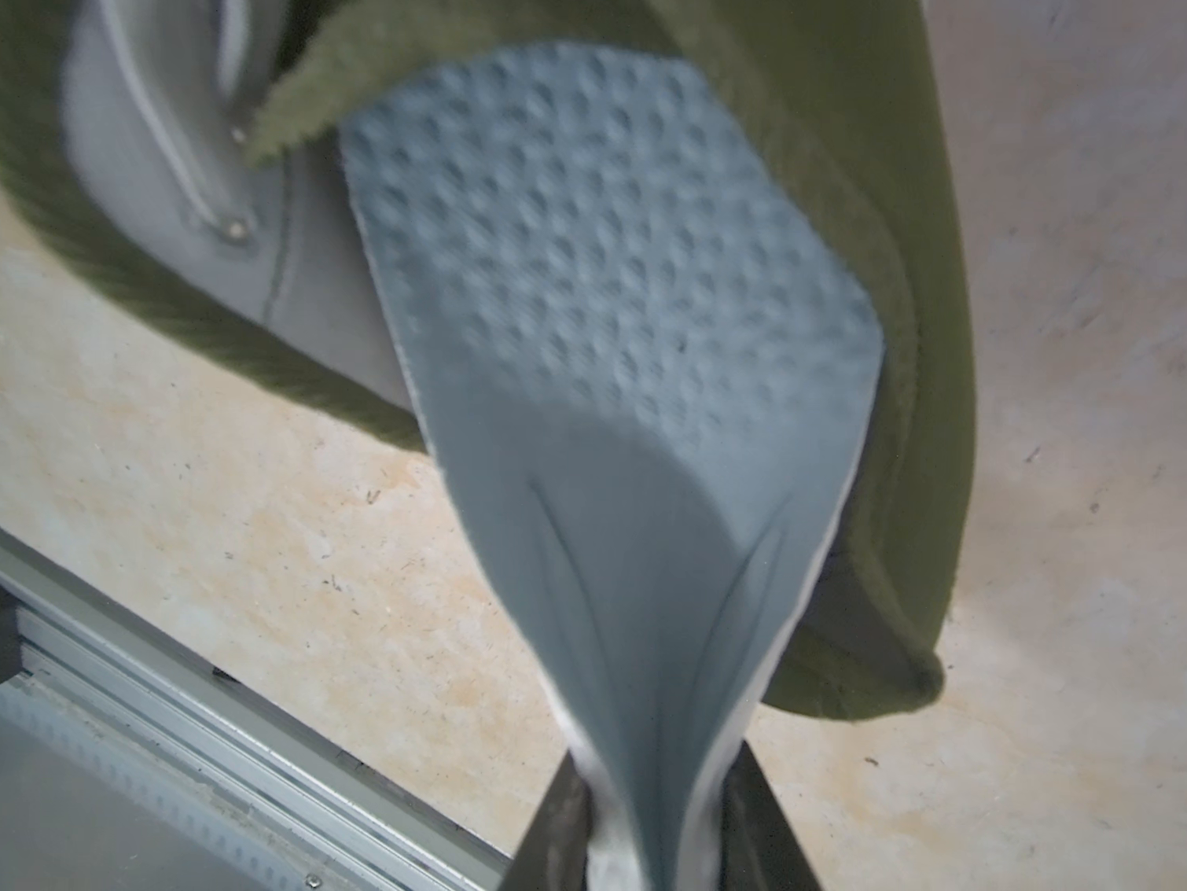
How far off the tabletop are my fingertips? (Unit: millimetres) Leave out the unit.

76

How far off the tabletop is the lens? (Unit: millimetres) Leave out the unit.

142

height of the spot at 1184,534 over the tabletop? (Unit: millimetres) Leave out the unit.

0

